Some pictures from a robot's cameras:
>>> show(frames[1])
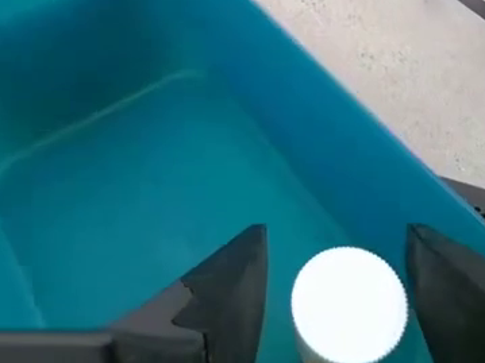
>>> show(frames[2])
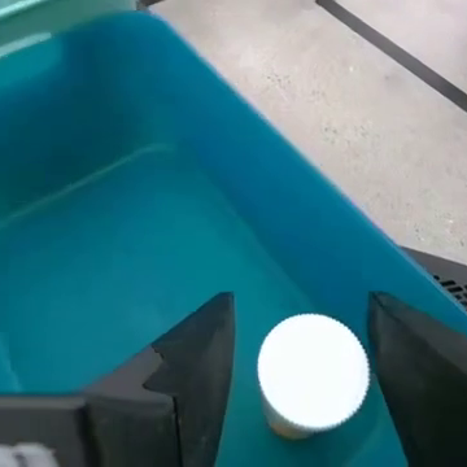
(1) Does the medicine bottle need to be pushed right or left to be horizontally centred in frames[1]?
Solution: left
